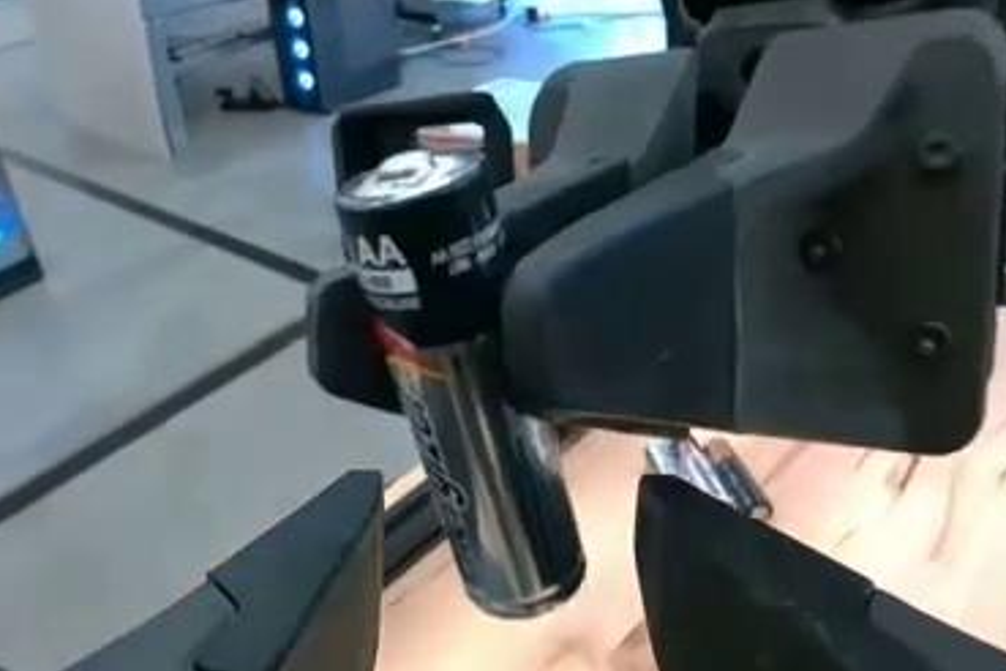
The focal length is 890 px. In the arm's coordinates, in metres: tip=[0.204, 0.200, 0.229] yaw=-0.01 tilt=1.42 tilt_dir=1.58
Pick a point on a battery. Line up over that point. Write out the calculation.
Battery: pixel (418, 216)
Where the gripper would land: (518, 516)
Gap right in the image ≈ -0.006 m
Gap up in the image ≈ -0.009 m (measured in the arm's xy plane; from this camera angle, the point appears above the landing spot)
Image right, in the arm's axes = (cos(yaw), sin(yaw)) = (cos(-0.01), sin(-0.01)) = (1.000, -0.010)
Image up, in the arm's axes = (-sin(yaw), cos(yaw)) = (0.010, 1.000)
Move = gap right × image right + gap up × image up = -0.006 × (1.000, -0.010) + (-0.009) × (0.010, 1.000) = (-0.006, -0.009) m
New position = tip + move = (0.204, 0.200) + (-0.006, -0.009) = (0.198, 0.191) m
Distance to move = √((-0.006)² + (-0.009)²) = 0.011 m
Lined up already (within 0.02 m)? 0.011 < 0.02, so yes
